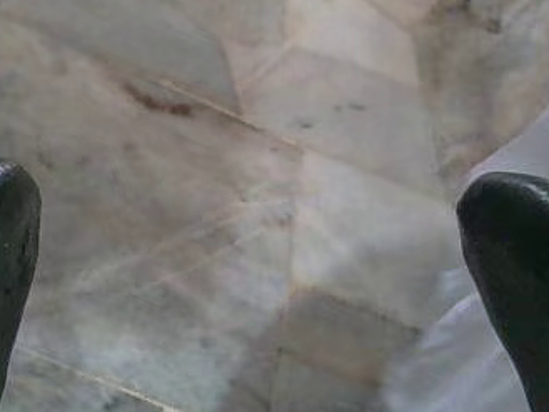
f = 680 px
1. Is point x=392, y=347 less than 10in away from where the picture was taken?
nope
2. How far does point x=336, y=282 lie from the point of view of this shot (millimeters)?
Point x=336, y=282 sits about 745mm away.
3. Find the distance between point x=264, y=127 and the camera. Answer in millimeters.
764mm, roughly.
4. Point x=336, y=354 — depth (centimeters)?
Approximately 72.6cm.
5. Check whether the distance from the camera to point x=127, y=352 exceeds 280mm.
yep
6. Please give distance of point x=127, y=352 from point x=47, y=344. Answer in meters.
About 0.077m, straight-line.
